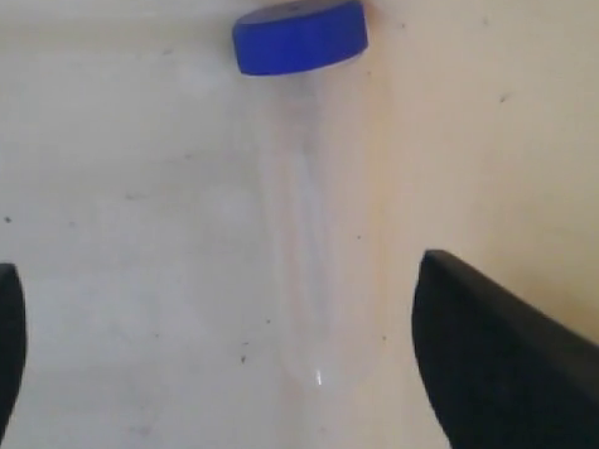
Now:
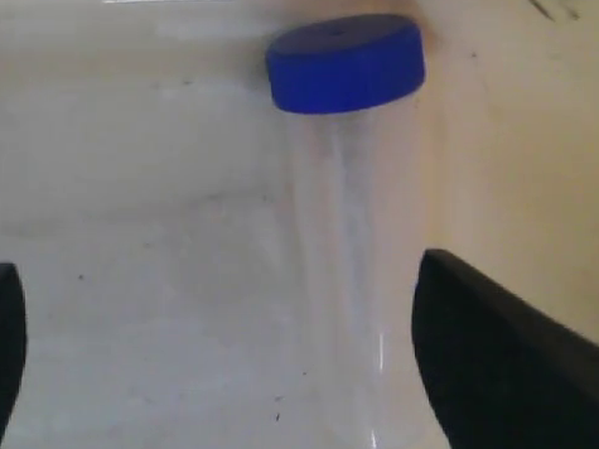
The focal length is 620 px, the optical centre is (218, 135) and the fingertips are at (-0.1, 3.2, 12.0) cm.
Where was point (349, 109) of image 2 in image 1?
[300, 70]
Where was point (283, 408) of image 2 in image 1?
[248, 351]
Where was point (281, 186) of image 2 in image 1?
[247, 145]
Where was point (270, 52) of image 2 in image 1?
[236, 24]
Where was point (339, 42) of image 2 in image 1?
[294, 15]
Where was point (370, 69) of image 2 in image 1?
[317, 35]
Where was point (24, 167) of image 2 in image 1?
[27, 125]
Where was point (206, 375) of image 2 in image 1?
[180, 319]
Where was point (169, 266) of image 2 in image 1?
[149, 218]
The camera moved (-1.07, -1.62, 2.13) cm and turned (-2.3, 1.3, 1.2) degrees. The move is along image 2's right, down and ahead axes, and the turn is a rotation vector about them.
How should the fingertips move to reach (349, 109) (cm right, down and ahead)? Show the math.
Same point in image 1: (300, 70)
Lens distortion: small
Corrected for the turn = (300, 70) rotated by (2.3, -1.3, -1.2) degrees = (284, 43)
Shift in y = 43 − 109 = -66 px
Pixels from centre = 43 − 135 = -92 px
Depth = (focal length × move down − pixels from centre × move ahead) / shift = (620 × (-1.62) − (-92) × 2.13) / (-66) = (-1004.4 − (-195.96)) / (-66) = -808.44 / (-66) = 12.2 cm
Right of the camera = (x − centre x) × depth / focal length = (349 − 218) × 12.2 / 620 = 2.6 cm
Down from the camera = (y − centre y) × depth / focal length = (109 − 135) × 12.2 / 620 = -0.5 cm
Offset = (right, down, depth) − fingertips = (2.6, -0.5, 12.2) − (-0.1, 3.2, 12.0) = (2.7, -3.7, 0.2) cm
Would closing now pinch that exact spot? no
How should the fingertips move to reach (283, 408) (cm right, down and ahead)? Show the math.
Same point in image 1: (248, 351)
Lens distortion: small
Corrected for the turn = (248, 351) rotated by (2.3, -1.3, -1.2) degrees = (238, 323)
Shift in y = 323 − 408 = -85 px
Pixels from centre = 323 − 135 = 188 px
Depth = (focal length × move down − pixels from centre × move ahead) / shift = (620 × (-1.62) − 188 × 2.13) / (-85) = (-1004.4 − 400.44) / (-85) = -1404.84 / (-85) = 16.5 cm
Right of the camera = (x − centre x) × depth / focal length = (283 − 218) × 16.5 / 620 = 1.7 cm
Down from the camera = (y − centre y) × depth / focal length = (408 − 135) × 16.5 / 620 = 7.3 cm
Offset = (right, down, depth) − fingertips = (1.7, 7.3, 16.5) − (-0.1, 3.2, 12.0) = (1.8, 4.1, 4.5) cm
Would closing now pinch that exact spot? no
